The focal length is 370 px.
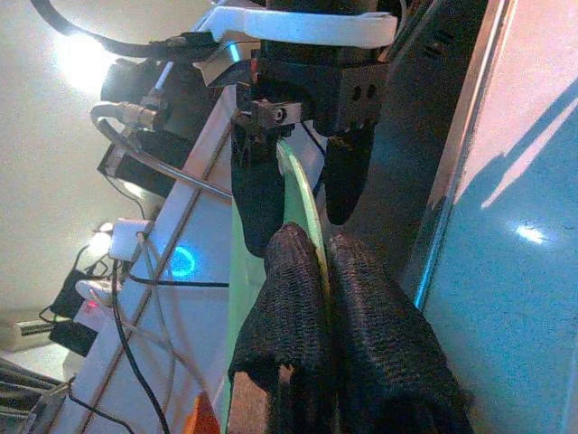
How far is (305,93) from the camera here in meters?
0.15

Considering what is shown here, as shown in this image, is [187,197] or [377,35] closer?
[377,35]

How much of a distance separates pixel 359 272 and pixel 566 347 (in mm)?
79

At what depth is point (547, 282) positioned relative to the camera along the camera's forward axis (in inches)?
4.68

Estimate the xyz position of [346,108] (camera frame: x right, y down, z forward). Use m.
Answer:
(0.024, -0.047, 0.150)

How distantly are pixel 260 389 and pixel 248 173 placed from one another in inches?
5.50

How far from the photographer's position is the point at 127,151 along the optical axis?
0.52 metres

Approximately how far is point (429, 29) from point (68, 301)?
64.3cm

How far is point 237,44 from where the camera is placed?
17.7cm

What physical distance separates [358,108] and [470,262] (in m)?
0.08

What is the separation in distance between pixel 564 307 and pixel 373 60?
0.11 m

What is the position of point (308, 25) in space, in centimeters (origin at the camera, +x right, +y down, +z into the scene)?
(0.7, -7.1, 13.1)

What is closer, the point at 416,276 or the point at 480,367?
the point at 480,367

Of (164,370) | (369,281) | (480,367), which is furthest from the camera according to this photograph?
(164,370)

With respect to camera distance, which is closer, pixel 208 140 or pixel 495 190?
pixel 495 190

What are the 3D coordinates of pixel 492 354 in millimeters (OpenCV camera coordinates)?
(71, 46, 126)

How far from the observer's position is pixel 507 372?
0.391ft

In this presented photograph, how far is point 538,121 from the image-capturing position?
0.15 metres

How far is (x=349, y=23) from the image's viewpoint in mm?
129

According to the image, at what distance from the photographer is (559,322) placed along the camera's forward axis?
4.36 inches

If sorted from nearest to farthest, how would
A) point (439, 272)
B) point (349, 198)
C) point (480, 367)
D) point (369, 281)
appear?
point (369, 281)
point (480, 367)
point (439, 272)
point (349, 198)

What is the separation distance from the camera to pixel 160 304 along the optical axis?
0.56m

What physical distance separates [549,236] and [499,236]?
0.02 metres
